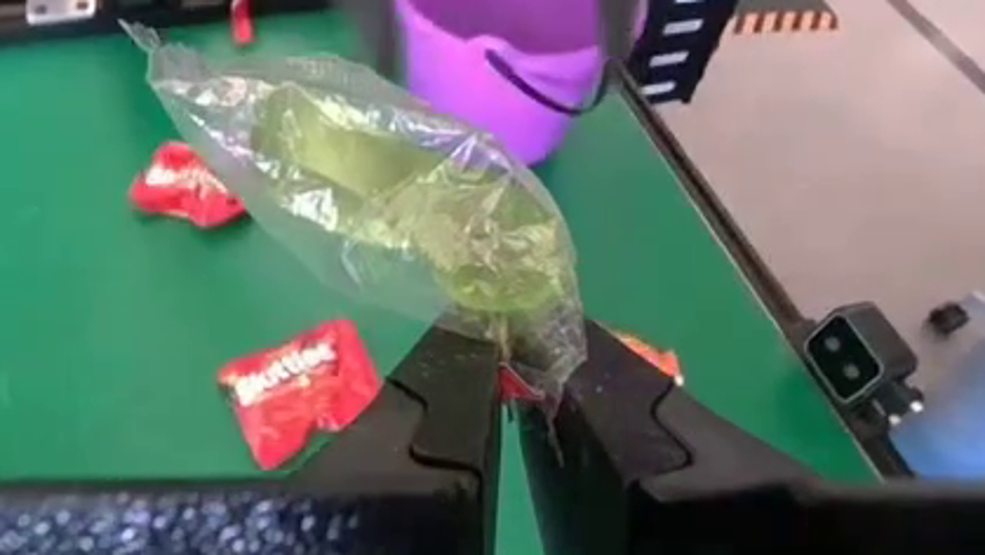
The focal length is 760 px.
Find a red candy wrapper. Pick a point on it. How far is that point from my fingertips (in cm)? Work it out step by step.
Where the fingertips would meet: at (510, 319), depth ≈ 11.0 cm
Red candy wrapper: at (304, 386), depth ≈ 41.9 cm
Ahead = object depth − fingertip depth = 41.9 − 11.0 = 30.9 cm
Right of the fingertips ≈ -8.4 cm
Down from the fingertips ≈ 9.1 cm
Straight-line distance = √(ahead² + right² + down²) = √(30.9² + (-8.4)² + 9.1²) = 33.3 cm
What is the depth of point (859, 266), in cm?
159.7
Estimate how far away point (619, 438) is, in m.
0.065
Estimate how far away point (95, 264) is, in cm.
46.6
